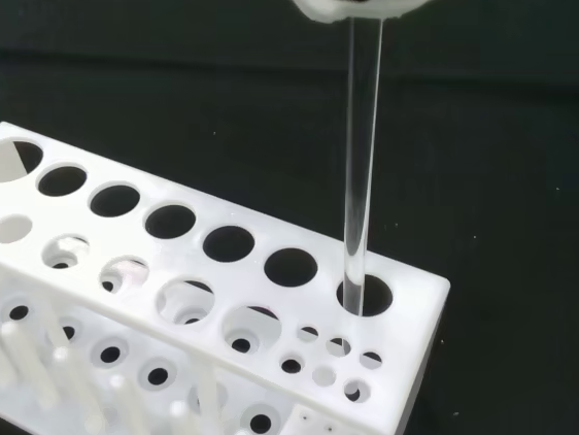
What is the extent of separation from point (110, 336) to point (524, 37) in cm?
40.5

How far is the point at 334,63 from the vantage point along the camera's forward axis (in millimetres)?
498

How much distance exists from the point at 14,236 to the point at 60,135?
0.601 ft

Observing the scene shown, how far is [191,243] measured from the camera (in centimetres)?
25.7

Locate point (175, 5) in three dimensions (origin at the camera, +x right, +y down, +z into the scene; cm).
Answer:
(-9.9, -18.5, 55.3)

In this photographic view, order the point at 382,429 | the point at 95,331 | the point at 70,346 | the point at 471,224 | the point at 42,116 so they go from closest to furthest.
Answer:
the point at 382,429
the point at 70,346
the point at 95,331
the point at 471,224
the point at 42,116

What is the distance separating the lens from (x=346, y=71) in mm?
491

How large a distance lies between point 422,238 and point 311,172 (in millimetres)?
86

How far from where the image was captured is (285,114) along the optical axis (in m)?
0.456

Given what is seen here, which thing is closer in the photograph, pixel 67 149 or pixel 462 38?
pixel 67 149

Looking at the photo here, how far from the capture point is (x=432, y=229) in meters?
0.384

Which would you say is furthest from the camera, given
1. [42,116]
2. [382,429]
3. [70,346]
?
[42,116]

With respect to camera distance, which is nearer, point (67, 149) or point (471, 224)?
point (67, 149)

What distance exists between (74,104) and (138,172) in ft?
0.672

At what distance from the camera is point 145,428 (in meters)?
0.270

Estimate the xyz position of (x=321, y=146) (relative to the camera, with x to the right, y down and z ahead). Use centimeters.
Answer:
(2.2, -4.9, 43.3)

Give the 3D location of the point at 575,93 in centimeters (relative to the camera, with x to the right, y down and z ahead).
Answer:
(21.2, -9.2, 47.4)

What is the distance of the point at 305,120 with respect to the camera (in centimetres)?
45.2

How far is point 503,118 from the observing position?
45.4cm

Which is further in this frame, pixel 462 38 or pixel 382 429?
pixel 462 38

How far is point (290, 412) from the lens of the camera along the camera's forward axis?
0.990 ft

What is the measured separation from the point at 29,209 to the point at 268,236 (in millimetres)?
104

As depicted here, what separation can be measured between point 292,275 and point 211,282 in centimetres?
9.8
